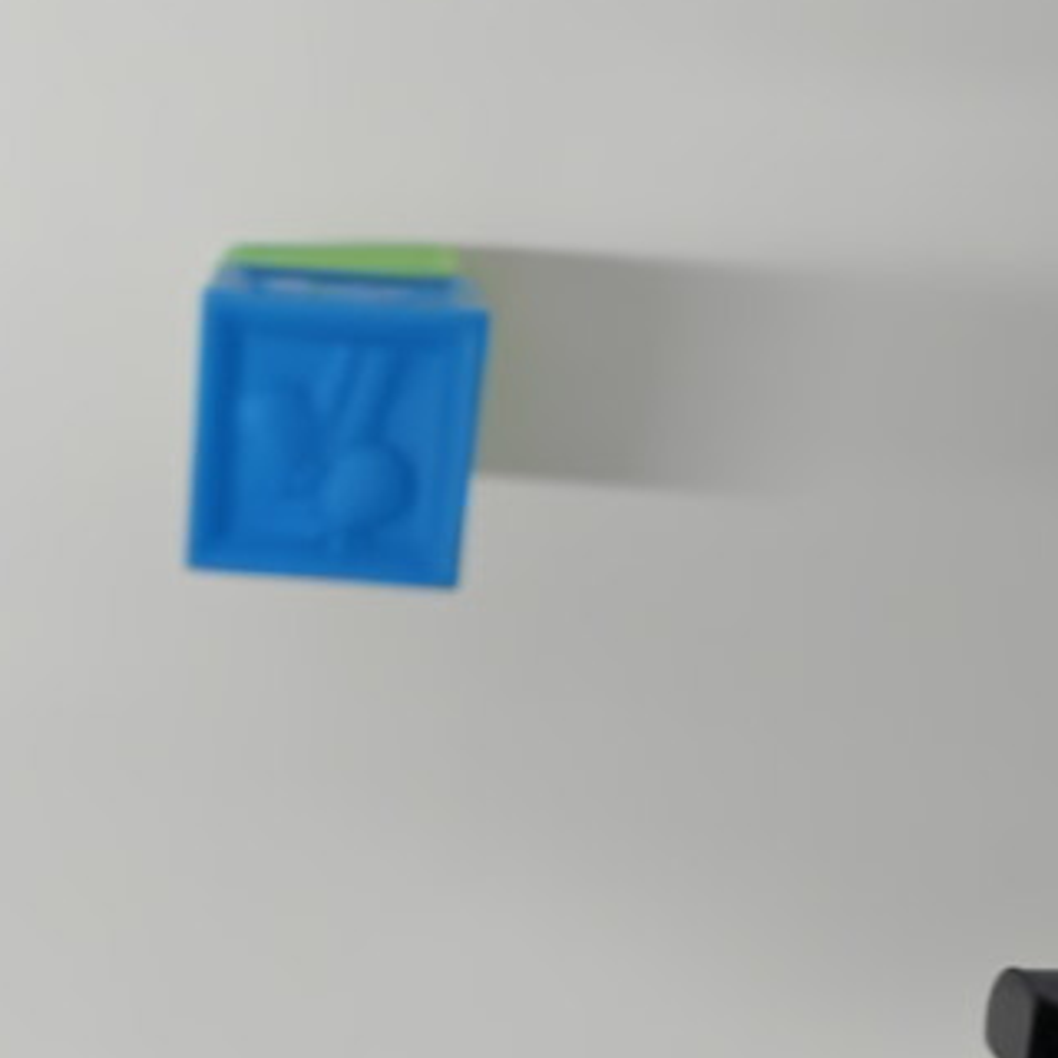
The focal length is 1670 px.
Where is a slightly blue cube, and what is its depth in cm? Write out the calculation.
Location: (338, 408)
Opposite edges: (200, 417), (474, 434)
Apparent size = √((474 - 200)² + (434 - 417)²) = 275 px
Physical size ≈ 5.1 cm
Distance = focal length · physical size / apparent size = 1670 · 5.1 / 275 = 31.0 cm
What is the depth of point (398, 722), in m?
0.438
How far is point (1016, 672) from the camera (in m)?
0.432
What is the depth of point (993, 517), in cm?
42.1
